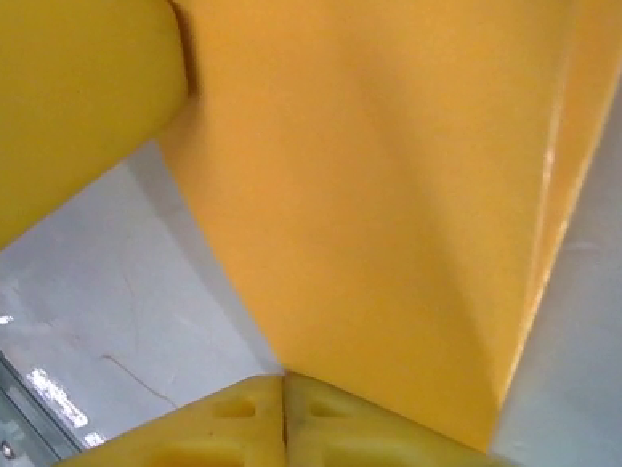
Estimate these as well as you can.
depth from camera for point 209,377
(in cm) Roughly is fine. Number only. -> 12
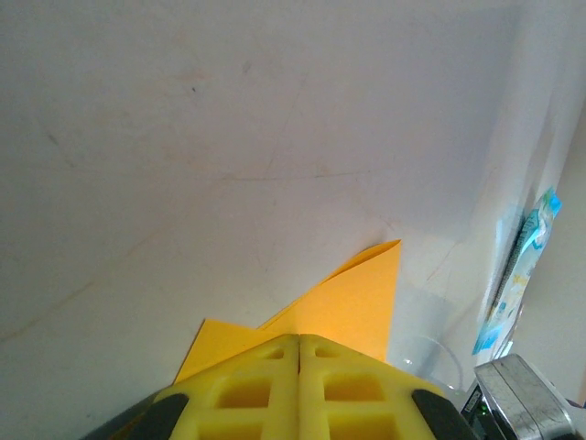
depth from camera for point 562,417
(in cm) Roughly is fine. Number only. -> 15
